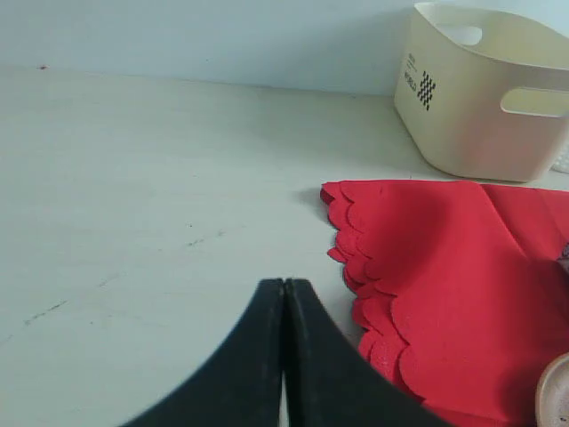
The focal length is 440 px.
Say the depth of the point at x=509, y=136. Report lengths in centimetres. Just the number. 46.0
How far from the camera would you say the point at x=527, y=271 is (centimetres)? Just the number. 37.7
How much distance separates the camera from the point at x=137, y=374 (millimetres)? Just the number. 276
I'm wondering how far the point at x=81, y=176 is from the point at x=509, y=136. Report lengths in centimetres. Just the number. 43.8
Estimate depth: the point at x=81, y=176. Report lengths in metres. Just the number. 0.435
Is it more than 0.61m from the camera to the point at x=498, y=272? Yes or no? no
